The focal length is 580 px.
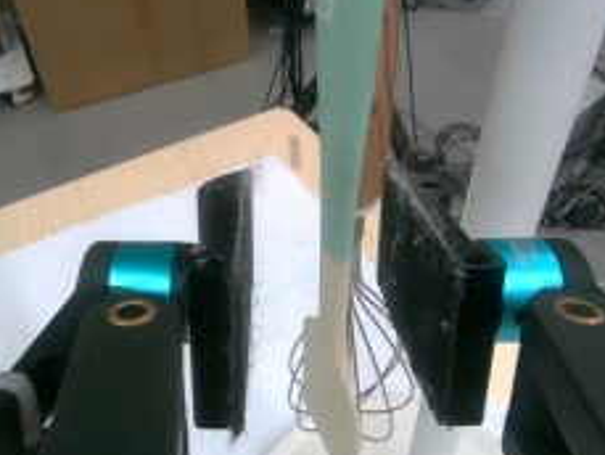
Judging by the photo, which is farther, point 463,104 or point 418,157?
point 463,104

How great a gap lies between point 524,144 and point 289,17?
1.318m

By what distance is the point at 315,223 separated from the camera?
585mm

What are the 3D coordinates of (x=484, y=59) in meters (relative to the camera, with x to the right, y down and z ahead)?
(0.635, -0.591, 2.035)

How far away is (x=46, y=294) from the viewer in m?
0.528

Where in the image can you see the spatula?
(350, 146)

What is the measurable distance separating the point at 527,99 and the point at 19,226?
1.987 ft

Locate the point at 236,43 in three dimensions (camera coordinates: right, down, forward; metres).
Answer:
(-0.239, -0.658, 2.010)

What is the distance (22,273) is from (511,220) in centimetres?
51.4

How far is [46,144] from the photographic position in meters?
1.727

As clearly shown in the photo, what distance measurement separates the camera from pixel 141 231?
584 mm

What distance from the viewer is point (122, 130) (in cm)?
176.4

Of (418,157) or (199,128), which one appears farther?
(199,128)

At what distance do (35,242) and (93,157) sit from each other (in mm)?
1174

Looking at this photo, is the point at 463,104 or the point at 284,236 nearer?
the point at 284,236

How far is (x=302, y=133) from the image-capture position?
72.1 centimetres

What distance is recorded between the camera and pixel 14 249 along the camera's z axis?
22.38 inches

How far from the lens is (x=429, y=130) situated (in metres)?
1.752
